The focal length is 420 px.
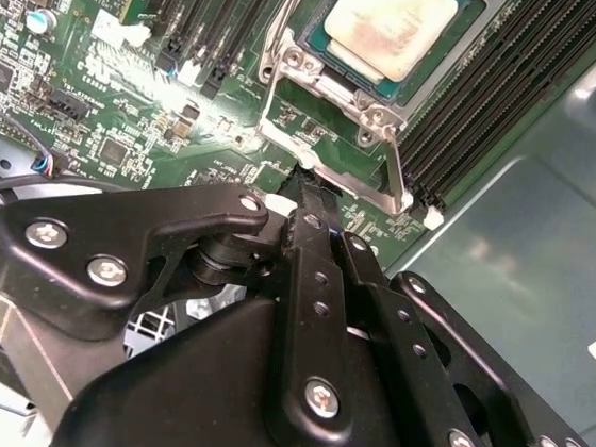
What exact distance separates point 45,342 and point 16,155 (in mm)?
194

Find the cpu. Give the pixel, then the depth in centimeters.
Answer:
[393, 12], 16.8 centimeters

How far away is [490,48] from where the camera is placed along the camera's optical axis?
0.604 feet

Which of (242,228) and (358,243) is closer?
(242,228)

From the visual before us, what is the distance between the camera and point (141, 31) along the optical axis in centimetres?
15.6

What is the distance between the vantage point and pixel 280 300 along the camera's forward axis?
86 mm

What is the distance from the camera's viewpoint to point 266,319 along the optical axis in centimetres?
8.2

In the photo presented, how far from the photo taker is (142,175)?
0.211 m

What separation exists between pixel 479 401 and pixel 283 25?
0.500ft

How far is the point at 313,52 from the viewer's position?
178 mm

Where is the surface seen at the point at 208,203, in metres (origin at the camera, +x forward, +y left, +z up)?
(0.104, 0.022, 0.005)

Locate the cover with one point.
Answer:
[343,88]

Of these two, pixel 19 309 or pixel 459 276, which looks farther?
pixel 459 276

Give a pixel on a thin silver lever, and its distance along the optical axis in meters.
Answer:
(398, 171), 0.202 meters

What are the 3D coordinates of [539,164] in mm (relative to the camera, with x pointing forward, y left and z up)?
(194, -109, 27)

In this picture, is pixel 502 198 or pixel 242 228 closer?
pixel 242 228

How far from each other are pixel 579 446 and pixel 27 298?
108 mm

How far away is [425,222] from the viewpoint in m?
0.213

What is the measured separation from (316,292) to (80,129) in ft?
0.541

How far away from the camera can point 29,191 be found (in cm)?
22.7
